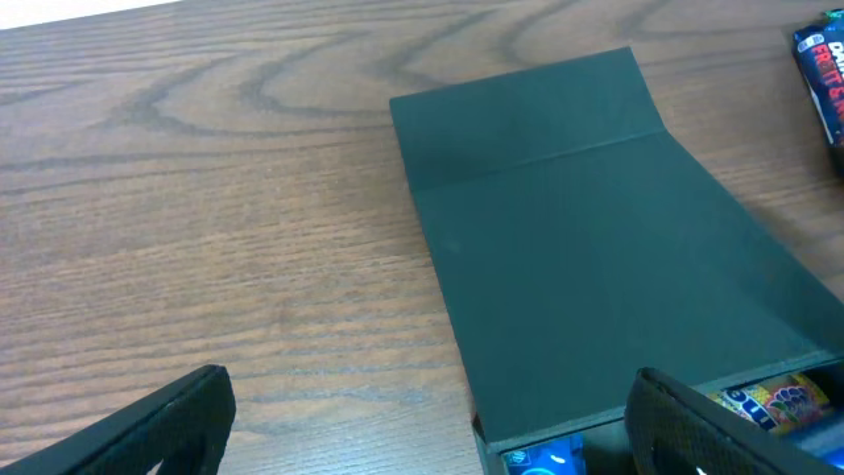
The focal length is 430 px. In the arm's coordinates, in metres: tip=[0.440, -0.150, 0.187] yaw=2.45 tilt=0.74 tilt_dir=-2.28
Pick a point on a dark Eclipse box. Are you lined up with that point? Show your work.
Dark Eclipse box: pixel (613, 272)
Where the gripper would land if lowered vertically: (416, 372)
Offset right in the picture: about 0.116 m
Offset up in the picture: about 0.059 m
Picture right, in the arm's axes = (cos(yaw), sin(yaw)) = (cos(2.45), sin(2.45)) = (-0.770, 0.638)
Picture up, in the arm's axes = (-sin(yaw), cos(yaw)) = (-0.638, -0.770)
Move = offset right * picture right + offset up * picture up = 0.116 * (-0.770, 0.638) + 0.059 * (-0.638, -0.770) = (-0.127, 0.029) m
Goal = tip + move = (0.440, -0.150) + (-0.127, 0.029) = (0.313, -0.121) m
Length of the move = sqrt((-0.127)^2 + 0.029^2) = 0.130 m
Lined up (within 0.02 m)? 0.130 >= 0.02, so no
